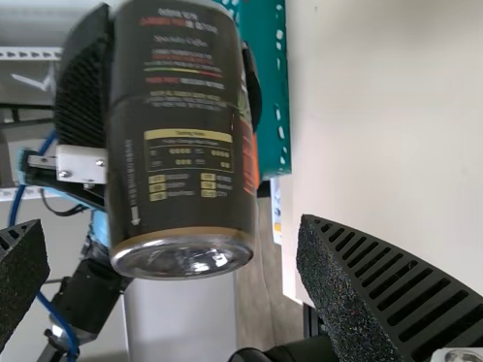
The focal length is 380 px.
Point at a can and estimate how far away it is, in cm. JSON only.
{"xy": [181, 188], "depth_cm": 14.4}
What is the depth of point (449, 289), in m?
0.074
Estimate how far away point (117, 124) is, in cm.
16.1
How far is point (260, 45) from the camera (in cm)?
52.0
